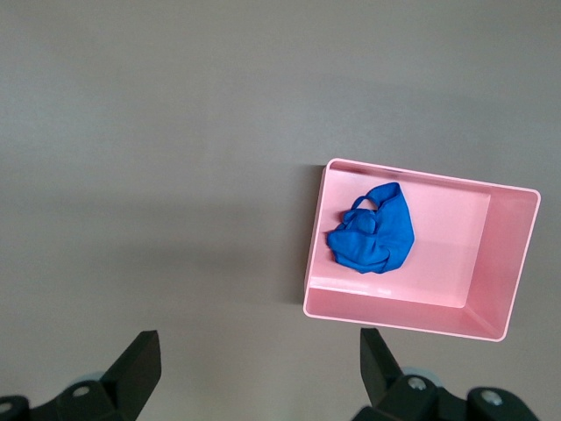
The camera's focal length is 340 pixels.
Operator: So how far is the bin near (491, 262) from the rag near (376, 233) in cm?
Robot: about 20.6 cm
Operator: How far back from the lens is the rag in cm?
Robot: about 56.4 cm
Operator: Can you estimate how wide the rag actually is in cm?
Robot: about 14.8 cm
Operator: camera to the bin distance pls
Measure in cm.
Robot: about 57.3 cm
